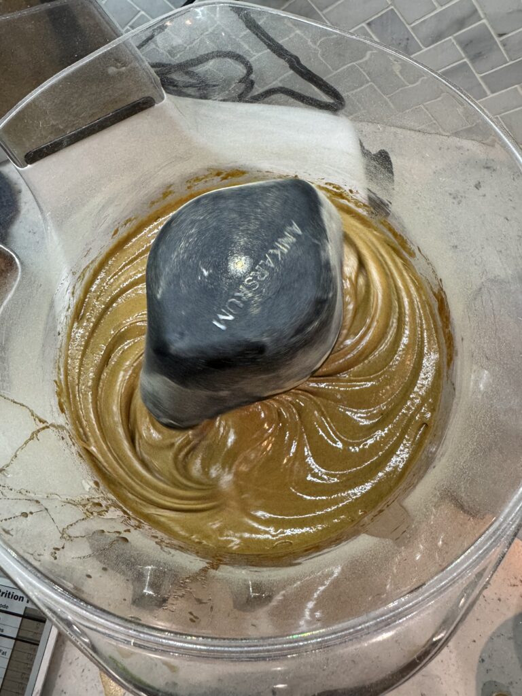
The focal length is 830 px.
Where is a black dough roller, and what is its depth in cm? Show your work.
Location: (240, 298)
Edges: (168, 425), (308, 183)
Size in the image = √((308 − 168)² + (425 − 183)²) = 280 px
Actual size ≈ 11.3 cm
Depth = focal length × actual size / size in the image = 830 × 11.3 / 280 = 33.5 cm
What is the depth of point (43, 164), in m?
0.513
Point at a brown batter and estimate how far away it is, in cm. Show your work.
Location: (276, 437)
Edges: (76, 431), (440, 389)
Size in the image = √((440 − 76)² + (431 − 389)²) = 366 px
Actual size ≈ 21.4 cm
Depth = focal length × actual size / size in the image = 830 × 21.4 / 366 = 48.5 cm
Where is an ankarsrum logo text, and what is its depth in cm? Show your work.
Location: (258, 276)
Edges: (216, 325), (297, 224)
Size in the image = √((297 − 216)² + (325 − 224)²) = 129 px
Actual size ≈ 5.1 cm
Depth = focal length × actual size / size in the image = 830 × 5.1 / 129 = 32.8 cm
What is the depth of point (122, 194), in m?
0.512
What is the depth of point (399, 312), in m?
0.502
